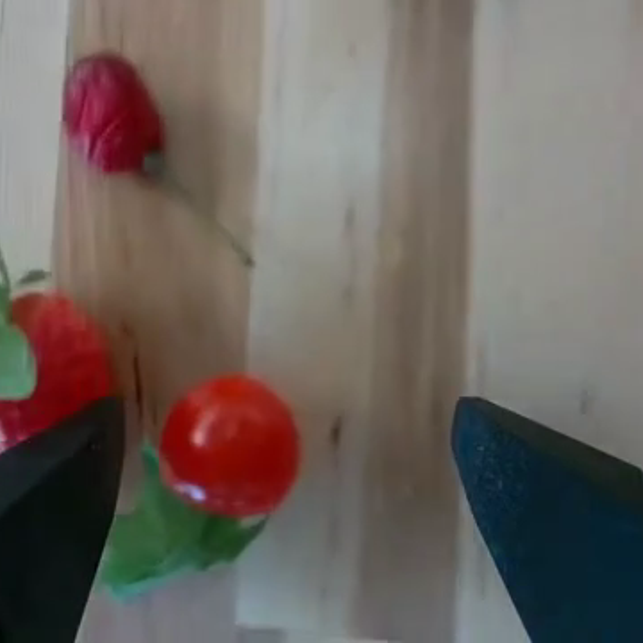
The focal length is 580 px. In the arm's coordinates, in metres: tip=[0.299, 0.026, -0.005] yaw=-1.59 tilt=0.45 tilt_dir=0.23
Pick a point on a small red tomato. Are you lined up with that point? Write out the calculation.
Small red tomato: at (229, 443)
Spot straight below the gripper: (302, 427)
Offset right in the image ~ -0.012 m
Offset up in the image ~ -0.001 m
Image right, in the arm's axes = (cos(yaw), sin(yaw)) = (cos(-1.59), sin(-1.59)) = (-0.019, -1.000)
Image up, in the arm's axes = (-sin(yaw), cos(yaw)) = (1.000, -0.019)
Move = offset right * image right + offset up * image up = -0.012 * (-0.019, -1.000) + (-0.001) * (1.000, -0.019) = (-0.001, 0.012) m
Target = tip + move = (0.299, 0.026) + (-0.001, 0.012) = (0.298, 0.038) m
Length of the move = sqrt((-0.001)**2 + 0.012**2) = 0.012 m
Lined up (within 0.02 m)? 0.012 < 0.02, so yes
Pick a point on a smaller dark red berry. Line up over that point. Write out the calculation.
Smaller dark red berry: at (111, 113)
Spot straight below the gripper: (302, 427)
Offset right in the image ~ -0.035 m
Offset up in the image ~ 0.060 m
Image right, in the arm's axes = (cos(yaw), sin(yaw)) = (cos(-1.59), sin(-1.59)) = (-0.019, -1.000)
Image up, in the arm's axes = (-sin(yaw), cos(yaw)) = (1.000, -0.019)
Move = offset right * image right + offset up * image up = -0.035 * (-0.019, -1.000) + 0.060 * (1.000, -0.019) = (0.061, 0.034) m
Target = tip + move = (0.299, 0.026) + (0.061, 0.034) = (0.360, 0.060) m
Length of the move = sqrt(0.061**2 + 0.034**2) = 0.070 m
Lined up before the move (within 0.02 m)? 0.070 >= 0.02, so no
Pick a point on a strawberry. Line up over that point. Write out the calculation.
Strawberry: at (31, 372)
Spot straight below the gripper: (302, 427)
Offset right in the image ~ -0.047 m
Offset up in the image ~ 0.011 m
Image right, in the arm's axes = (cos(yaw), sin(yaw)) = (cos(-1.59), sin(-1.59)) = (-0.019, -1.000)
Image up, in the arm's axes = (-sin(yaw), cos(yaw)) = (1.000, -0.019)
Move = offset right * image right + offset up * image up = -0.047 * (-0.019, -1.000) + 0.011 * (1.000, -0.019) = (0.012, 0.047) m
Target = tip + move = (0.299, 0.026) + (0.012, 0.047) = (0.311, 0.073) m
Length of the move = sqrt(0.012**2 + 0.047**2) = 0.049 m
Lined up before the move (within 0.02 m)? 0.049 >= 0.02, so no
